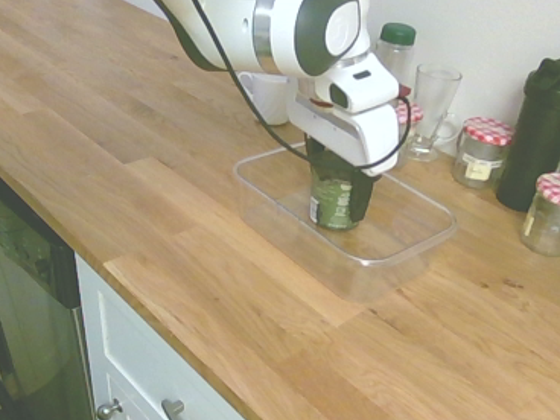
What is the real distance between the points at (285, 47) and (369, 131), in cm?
14.3
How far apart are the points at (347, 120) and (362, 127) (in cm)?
4.5
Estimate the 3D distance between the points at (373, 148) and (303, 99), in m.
0.154
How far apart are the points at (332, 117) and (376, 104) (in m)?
0.085
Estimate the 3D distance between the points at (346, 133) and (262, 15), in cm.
18.7
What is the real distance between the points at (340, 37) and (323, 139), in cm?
19.0
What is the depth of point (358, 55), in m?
0.654
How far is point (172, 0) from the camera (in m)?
0.553
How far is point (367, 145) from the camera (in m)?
0.658
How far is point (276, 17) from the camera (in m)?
0.550
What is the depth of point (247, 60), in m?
0.592
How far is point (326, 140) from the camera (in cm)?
74.8
